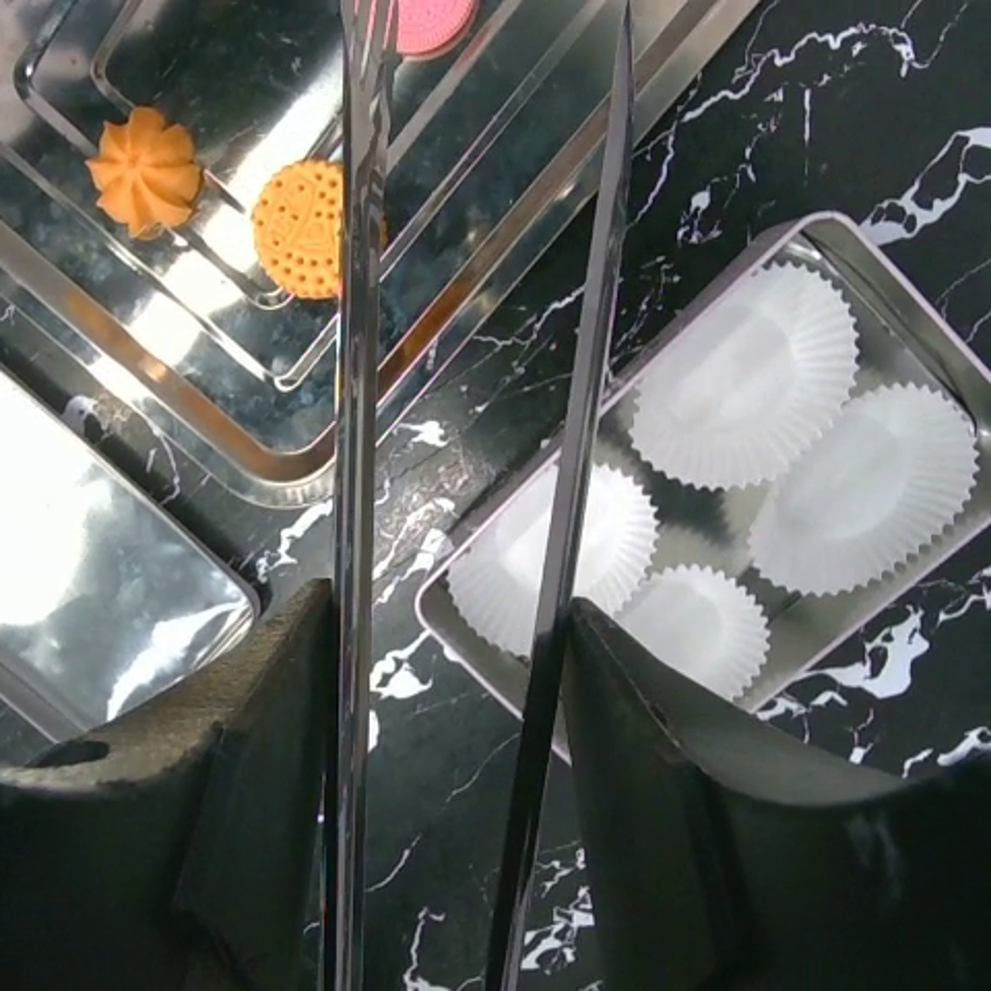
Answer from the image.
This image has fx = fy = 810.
Query: Which way, left or right in the image, would the orange flower-shaped biscuit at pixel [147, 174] be shoved if the paper cup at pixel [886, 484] were pushed straight into it?
Result: left
Query: In the unaltered camera image, is the paper cup to the right or left of the gripper?
Result: right
Query: If I drag the round orange cookie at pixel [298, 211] straight toward the orange flower-shaped biscuit, which way does it move in the image, left or right?
Result: left
Query: Between the round orange cookie and the image centre, which has the larger pixel x-coordinate, the object or the centre?
Result: the centre
